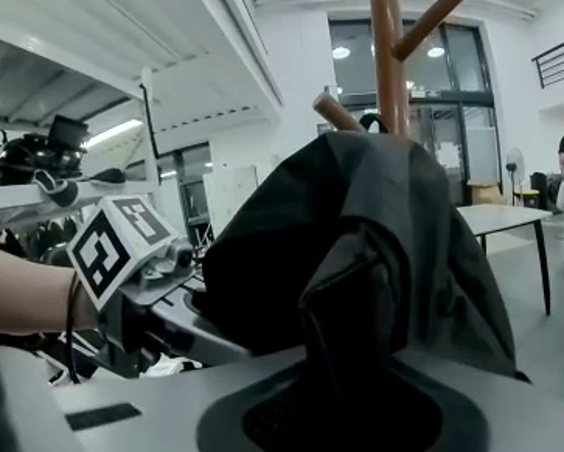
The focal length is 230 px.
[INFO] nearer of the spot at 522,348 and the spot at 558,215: the spot at 522,348
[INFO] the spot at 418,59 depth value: 12.0ft
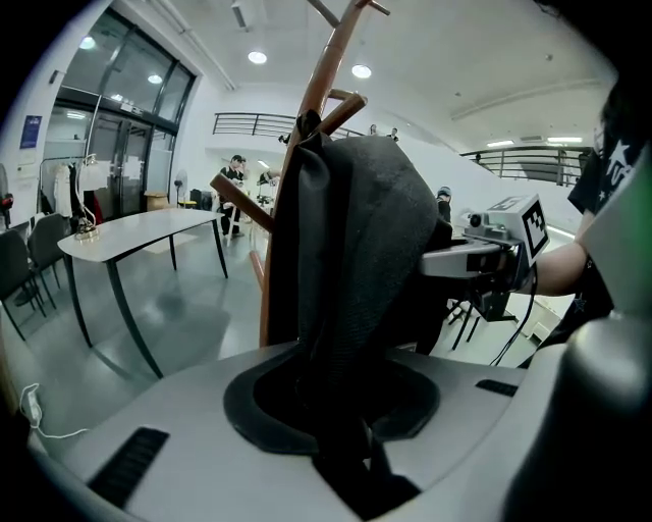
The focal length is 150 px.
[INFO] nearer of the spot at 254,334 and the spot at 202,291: the spot at 254,334
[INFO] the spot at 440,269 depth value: 0.4ft
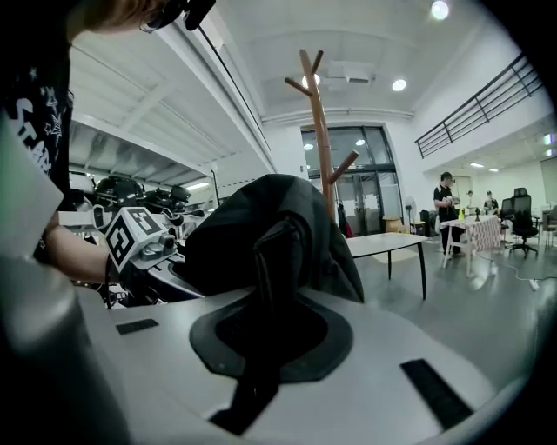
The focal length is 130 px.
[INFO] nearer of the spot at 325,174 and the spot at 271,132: the spot at 325,174
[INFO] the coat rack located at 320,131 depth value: 1.0ft
